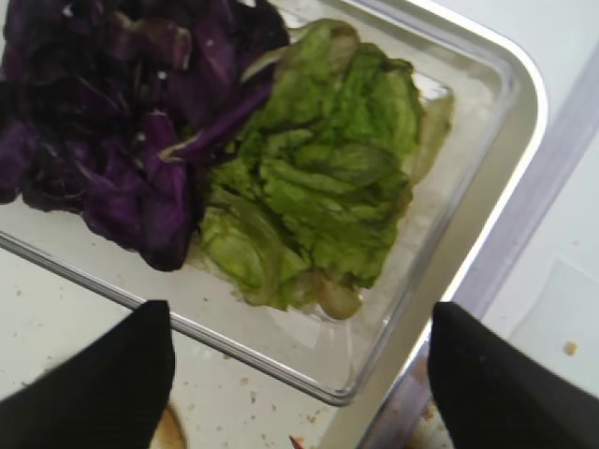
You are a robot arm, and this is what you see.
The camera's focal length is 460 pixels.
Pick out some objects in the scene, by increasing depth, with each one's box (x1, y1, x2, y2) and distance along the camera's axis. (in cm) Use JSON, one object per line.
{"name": "green lettuce", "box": [201, 20, 423, 319], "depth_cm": 17.0}
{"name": "purple cabbage", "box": [0, 0, 288, 271], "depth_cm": 18.2}
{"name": "clear plastic tray", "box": [0, 0, 519, 405], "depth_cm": 22.5}

